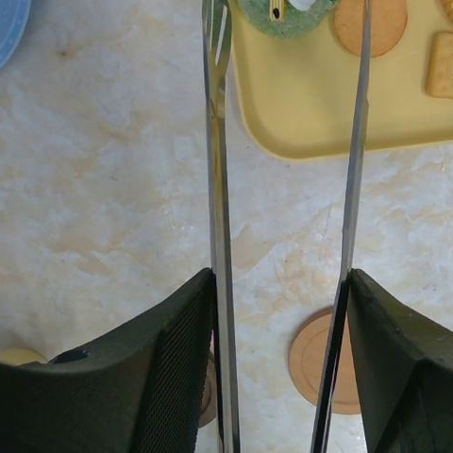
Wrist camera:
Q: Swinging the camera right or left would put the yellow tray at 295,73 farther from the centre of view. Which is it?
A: Left.
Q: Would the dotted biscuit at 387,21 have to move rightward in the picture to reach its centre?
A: No.
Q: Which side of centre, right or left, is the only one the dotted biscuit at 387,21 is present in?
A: Right.
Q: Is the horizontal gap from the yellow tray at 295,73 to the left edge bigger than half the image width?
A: Yes.
